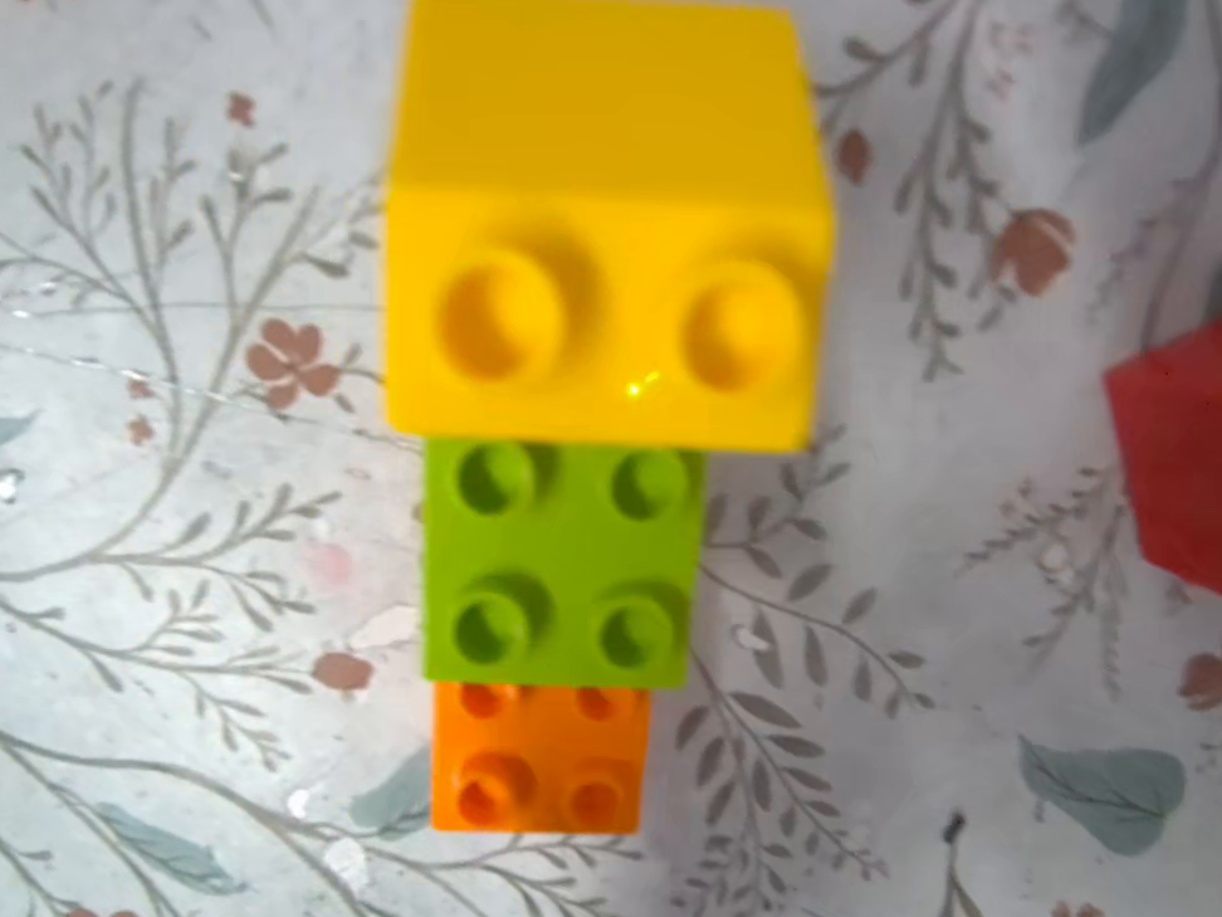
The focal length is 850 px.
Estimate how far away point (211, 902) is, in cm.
15.2
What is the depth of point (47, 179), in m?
0.118
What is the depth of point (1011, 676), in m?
0.144
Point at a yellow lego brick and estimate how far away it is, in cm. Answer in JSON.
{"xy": [611, 214], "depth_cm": 5.7}
